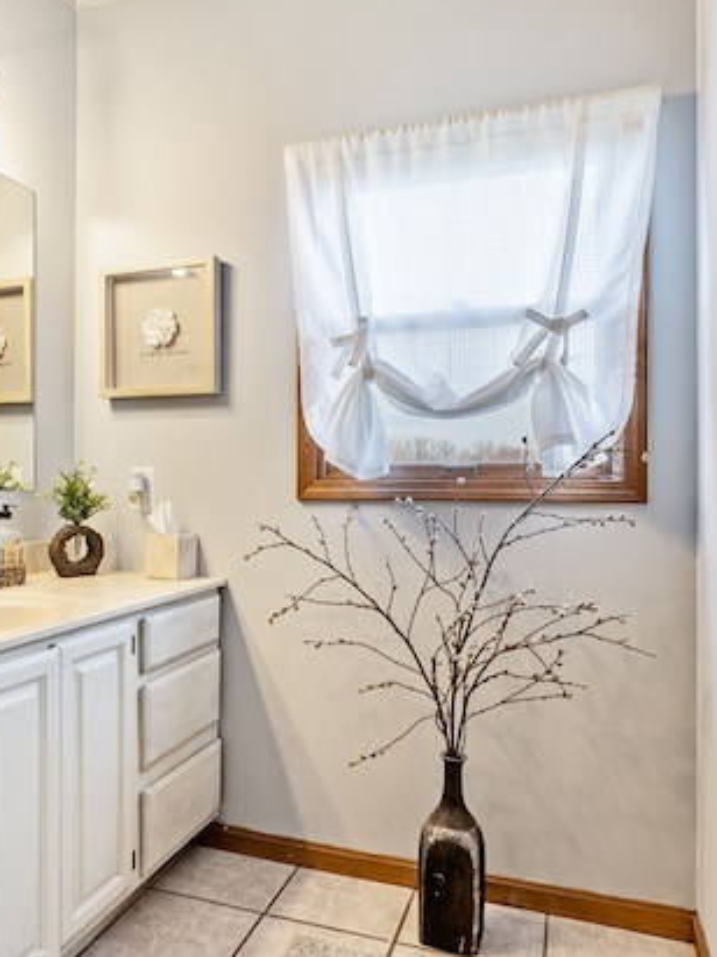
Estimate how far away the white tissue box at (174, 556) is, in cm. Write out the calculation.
Edges: (144, 556), (199, 556)
Physical span ≈ 16.8 cm
Span in pixels = 199 - 144 = 55 px
Focal length ≈ 700 px
Distance from the camera = focal length * physical span / span in pixels = 700 * 16.8 / 55 = 213.8 cm
